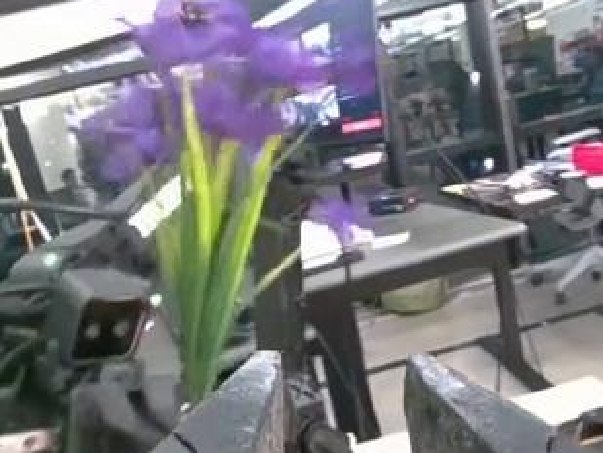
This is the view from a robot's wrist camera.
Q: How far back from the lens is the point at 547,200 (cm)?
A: 221.6 cm
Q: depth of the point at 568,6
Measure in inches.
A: 148.3 in
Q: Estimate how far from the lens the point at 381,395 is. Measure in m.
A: 2.671 m
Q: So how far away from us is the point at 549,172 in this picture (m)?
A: 2.460 m
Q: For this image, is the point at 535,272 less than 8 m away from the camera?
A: yes
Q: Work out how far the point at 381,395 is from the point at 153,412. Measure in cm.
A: 243.5 cm
